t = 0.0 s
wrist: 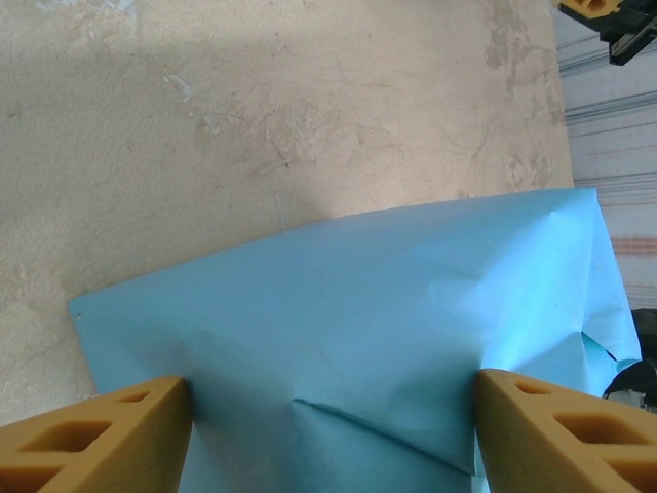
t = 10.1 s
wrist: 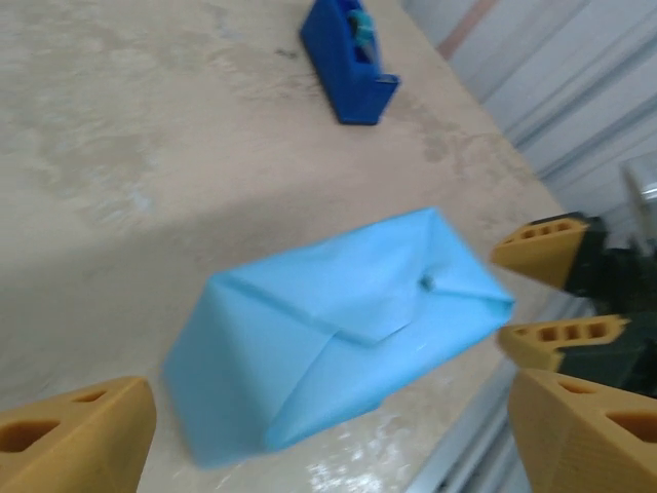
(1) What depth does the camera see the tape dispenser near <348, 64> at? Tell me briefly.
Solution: 44.8 cm.
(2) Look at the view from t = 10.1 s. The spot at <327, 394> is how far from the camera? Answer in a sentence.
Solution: The camera is 15.5 cm from the spot at <327, 394>.
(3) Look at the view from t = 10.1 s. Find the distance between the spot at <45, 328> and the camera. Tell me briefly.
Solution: 25.2 cm from the camera.
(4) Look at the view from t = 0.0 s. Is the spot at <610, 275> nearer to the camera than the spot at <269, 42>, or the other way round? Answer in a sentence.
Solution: The spot at <610, 275> is closer.
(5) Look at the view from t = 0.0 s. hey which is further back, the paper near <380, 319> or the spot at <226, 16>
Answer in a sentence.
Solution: The spot at <226, 16> is further away.
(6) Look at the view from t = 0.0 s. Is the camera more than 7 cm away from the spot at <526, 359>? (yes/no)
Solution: Yes
